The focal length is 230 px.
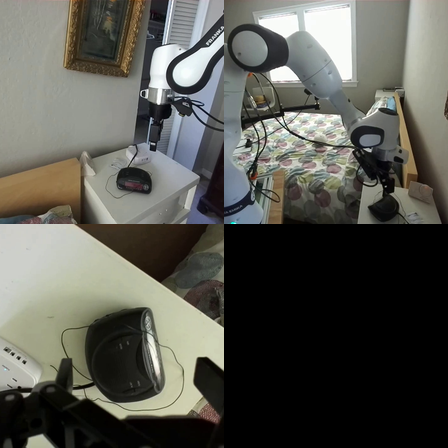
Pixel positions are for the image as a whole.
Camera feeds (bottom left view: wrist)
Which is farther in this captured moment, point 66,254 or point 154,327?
point 154,327

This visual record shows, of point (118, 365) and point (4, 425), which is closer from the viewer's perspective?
point (4, 425)

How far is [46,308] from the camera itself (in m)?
0.325

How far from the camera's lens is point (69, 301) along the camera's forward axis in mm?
325

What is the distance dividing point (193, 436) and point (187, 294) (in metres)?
0.714

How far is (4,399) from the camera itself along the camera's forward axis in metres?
0.101

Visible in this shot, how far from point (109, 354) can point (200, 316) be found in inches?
6.10

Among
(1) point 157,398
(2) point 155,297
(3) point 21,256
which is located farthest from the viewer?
(1) point 157,398

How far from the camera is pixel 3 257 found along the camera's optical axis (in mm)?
299

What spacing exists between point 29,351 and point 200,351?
26.7cm

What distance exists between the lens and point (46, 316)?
1.077 feet

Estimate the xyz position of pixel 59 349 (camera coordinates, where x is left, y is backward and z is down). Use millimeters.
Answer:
(82, -345, 20)

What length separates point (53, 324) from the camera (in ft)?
1.090

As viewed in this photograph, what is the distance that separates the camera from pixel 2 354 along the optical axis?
298 mm

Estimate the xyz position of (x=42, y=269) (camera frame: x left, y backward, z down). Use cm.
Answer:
(9.6, -30.9, -9.2)

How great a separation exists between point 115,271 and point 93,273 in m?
0.030

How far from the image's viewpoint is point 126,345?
0.299 meters
